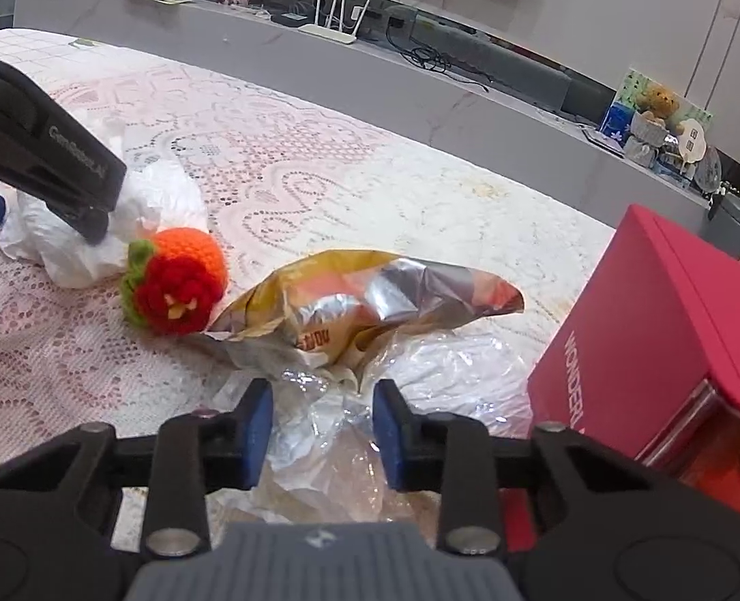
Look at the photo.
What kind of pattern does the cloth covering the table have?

It has a lacy pattern in pink and white.

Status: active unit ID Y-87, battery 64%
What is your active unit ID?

Y-87

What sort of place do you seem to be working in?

Indoors, in a room of a home

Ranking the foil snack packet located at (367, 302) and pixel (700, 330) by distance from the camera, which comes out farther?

foil snack packet located at (367, 302)

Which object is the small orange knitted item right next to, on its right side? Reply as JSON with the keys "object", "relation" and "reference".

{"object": "orange knitted item", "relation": "next to", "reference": "crumpled shiny wrapper"}

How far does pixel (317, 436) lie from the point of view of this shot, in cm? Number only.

13.9

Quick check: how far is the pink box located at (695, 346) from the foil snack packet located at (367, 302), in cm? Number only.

10.4

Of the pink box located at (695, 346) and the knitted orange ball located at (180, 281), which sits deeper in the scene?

knitted orange ball

